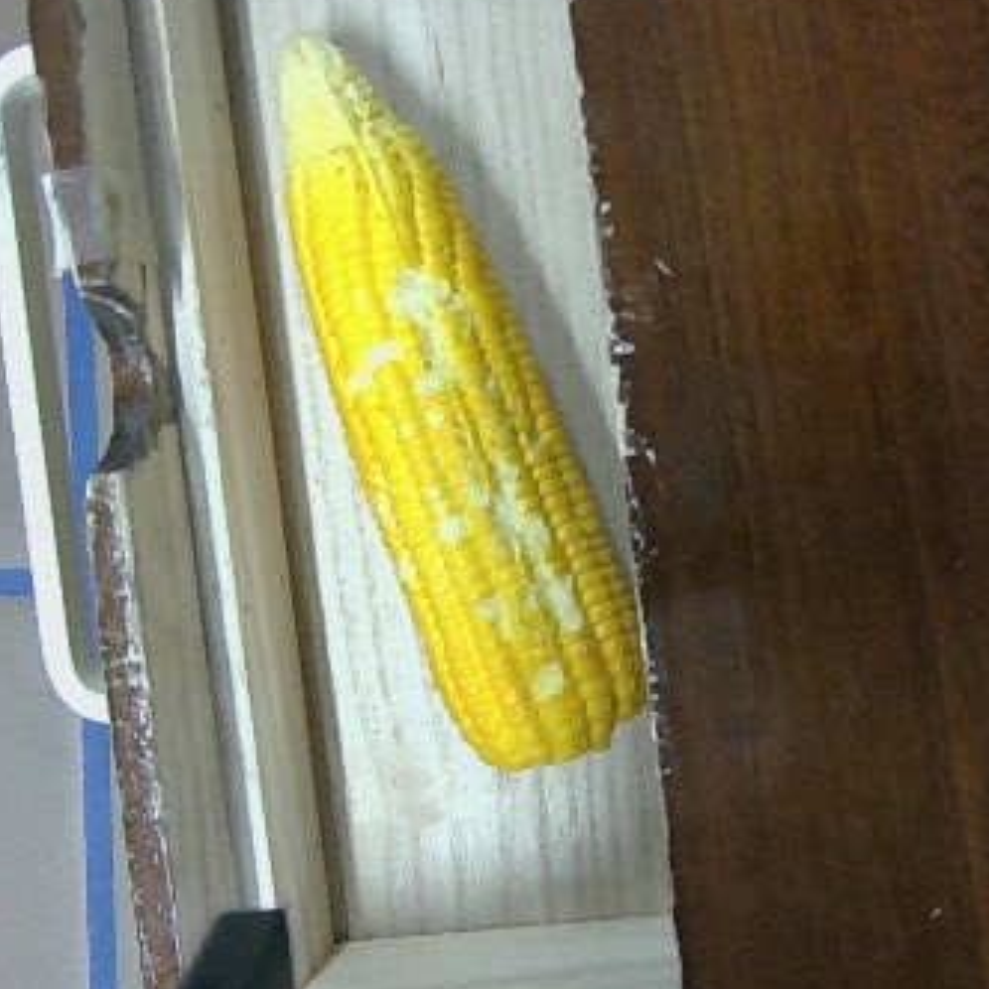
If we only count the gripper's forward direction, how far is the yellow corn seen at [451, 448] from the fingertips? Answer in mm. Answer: It's 166 mm.
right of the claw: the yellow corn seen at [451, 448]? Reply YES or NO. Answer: NO
